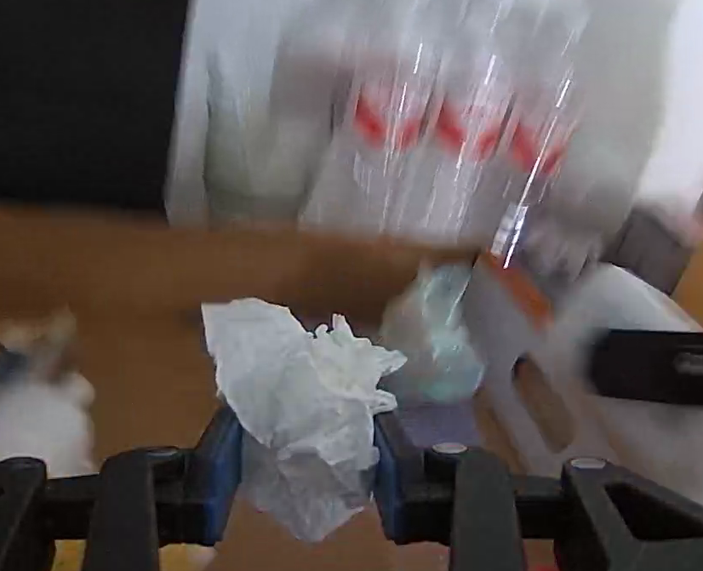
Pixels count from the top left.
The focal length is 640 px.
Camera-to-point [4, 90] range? 28.2 cm.
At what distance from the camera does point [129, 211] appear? 33.7 cm.
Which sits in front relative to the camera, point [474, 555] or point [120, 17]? Point [474, 555].
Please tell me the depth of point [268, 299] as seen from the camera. 38.1 cm.
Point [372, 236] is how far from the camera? 38.2 cm.
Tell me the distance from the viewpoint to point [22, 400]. 23.5 cm.
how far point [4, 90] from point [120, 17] 7.3 cm.
